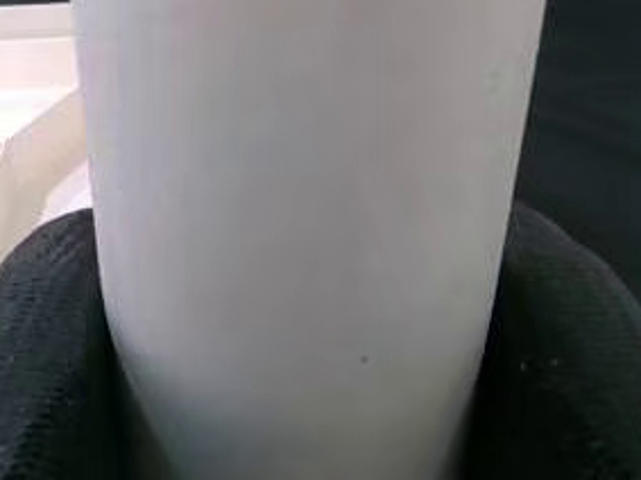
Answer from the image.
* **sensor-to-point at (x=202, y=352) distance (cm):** 6.6
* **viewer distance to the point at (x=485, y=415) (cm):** 8.0
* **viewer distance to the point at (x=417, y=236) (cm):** 6.3
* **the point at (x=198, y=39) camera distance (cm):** 5.6
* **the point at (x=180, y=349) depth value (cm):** 6.7
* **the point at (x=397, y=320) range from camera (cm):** 6.5
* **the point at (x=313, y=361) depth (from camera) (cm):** 6.5
